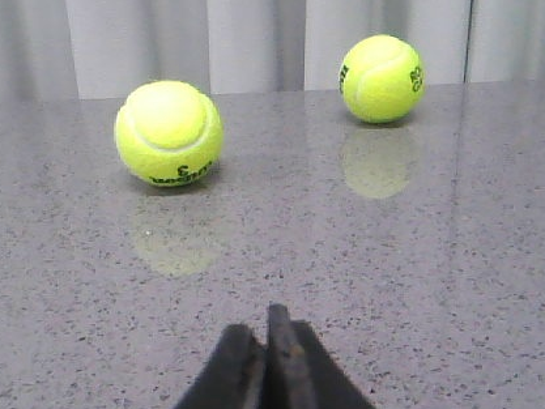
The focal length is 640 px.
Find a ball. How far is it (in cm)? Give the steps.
Location: (167, 124)
Endpoints: (114, 133), (222, 133)
Apparent size = 222 − 114 = 108 px
Physical size ≈ 7.1 cm
Distance from the camera = focal length × physical size / apparent size = 640 × 7.1 / 108 = 42.1 cm
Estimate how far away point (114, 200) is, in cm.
42.5
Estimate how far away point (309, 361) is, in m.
0.10
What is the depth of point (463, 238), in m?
0.34
